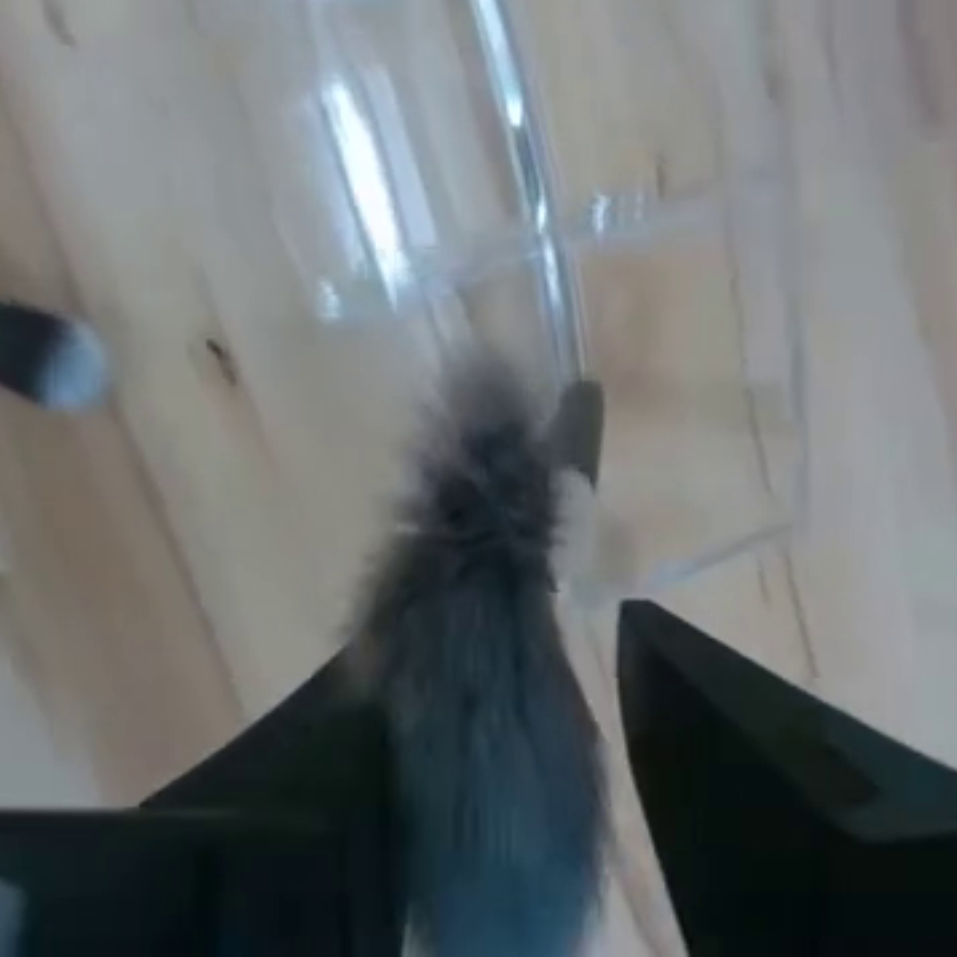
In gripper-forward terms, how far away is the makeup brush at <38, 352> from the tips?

8.0 centimeters.

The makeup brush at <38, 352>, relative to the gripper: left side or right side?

It's left for the makeup brush at <38, 352>.

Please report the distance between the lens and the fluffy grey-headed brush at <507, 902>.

Looks like 8.7 centimeters.

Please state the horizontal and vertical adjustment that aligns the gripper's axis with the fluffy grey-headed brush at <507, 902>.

Jog 0.4 centimeters left and 1.4 centimeters down.

